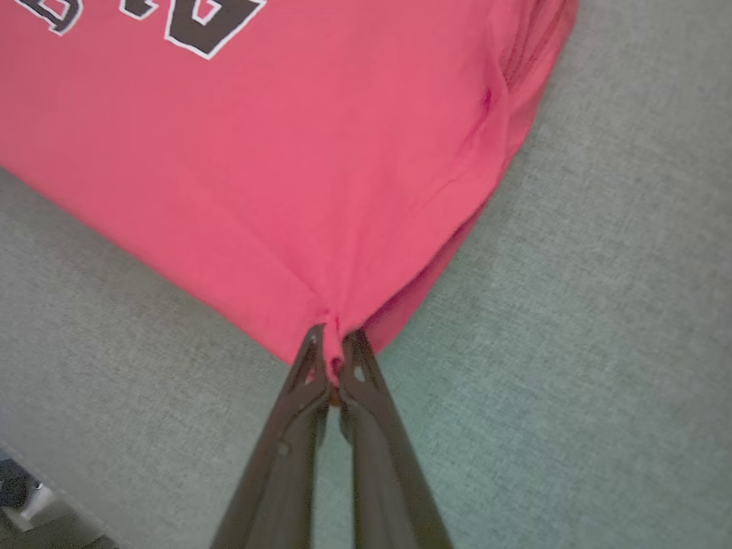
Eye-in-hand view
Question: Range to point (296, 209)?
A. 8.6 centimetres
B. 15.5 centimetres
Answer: B

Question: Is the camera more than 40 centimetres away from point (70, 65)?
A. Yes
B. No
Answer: B

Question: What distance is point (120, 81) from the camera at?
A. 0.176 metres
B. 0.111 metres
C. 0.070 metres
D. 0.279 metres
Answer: A

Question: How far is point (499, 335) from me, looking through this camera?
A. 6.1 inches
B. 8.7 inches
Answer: A

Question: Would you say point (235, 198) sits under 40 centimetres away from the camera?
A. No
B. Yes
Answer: B

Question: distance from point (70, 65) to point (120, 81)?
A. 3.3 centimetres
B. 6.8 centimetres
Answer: A

